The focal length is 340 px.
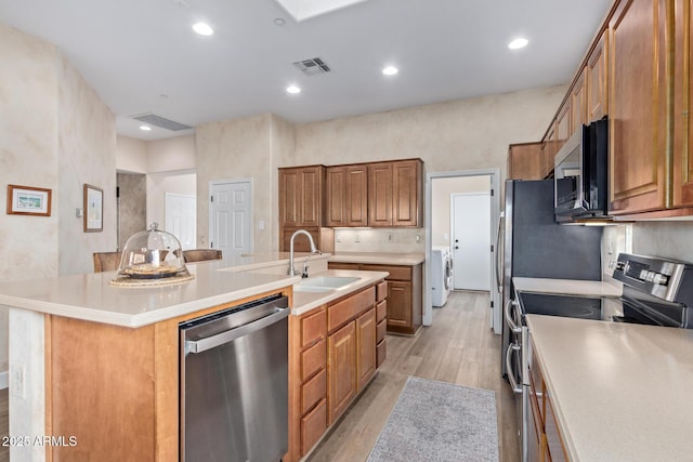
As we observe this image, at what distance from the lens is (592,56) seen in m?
1.75

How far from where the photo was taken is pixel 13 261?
283 centimetres

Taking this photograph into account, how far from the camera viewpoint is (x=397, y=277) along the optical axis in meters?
4.06

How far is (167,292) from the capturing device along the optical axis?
1.35m

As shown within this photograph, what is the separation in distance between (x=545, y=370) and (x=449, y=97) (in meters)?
4.05

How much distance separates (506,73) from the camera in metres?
3.66

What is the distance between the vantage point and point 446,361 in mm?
3262

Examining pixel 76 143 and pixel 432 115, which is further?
pixel 432 115

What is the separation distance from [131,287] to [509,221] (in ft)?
8.58

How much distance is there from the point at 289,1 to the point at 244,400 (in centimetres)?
278

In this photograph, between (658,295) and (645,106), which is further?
(658,295)

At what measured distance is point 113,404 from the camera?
3.82 ft

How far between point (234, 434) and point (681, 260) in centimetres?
205

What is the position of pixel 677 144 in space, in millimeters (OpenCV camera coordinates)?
(895, -234, 921)

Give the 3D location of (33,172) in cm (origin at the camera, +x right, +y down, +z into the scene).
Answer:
(-273, -51, 296)

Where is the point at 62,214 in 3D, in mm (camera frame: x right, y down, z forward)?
(-2733, -156, 3275)

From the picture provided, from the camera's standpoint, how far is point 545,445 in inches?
42.6

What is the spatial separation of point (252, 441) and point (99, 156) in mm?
4393

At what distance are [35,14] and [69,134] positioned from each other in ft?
3.68

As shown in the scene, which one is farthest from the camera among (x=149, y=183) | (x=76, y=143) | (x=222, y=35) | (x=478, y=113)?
(x=149, y=183)

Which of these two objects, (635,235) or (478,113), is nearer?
(635,235)

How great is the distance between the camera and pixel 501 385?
9.07 ft

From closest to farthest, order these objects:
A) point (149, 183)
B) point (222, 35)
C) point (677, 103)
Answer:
point (677, 103) → point (222, 35) → point (149, 183)
